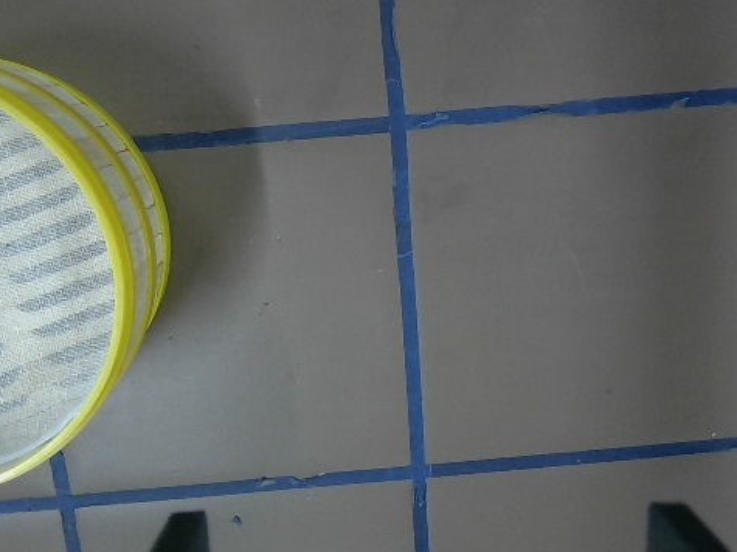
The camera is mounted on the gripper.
Q: Is point 126,100 set back farther from the camera than point 596,535? Write 1 for yes and 0 for no.
A: 0
Q: Is point 711,515 set back farther from the camera than point 177,132? Write 1 for yes and 0 for no.
A: 1
Q: Is point 331,220 set back farther from the camera than point 10,346? Write 1 for yes and 0 for no.
A: 1
Q: Say the depth of point 463,123. (in centimeters)
A: 44.6 centimeters.
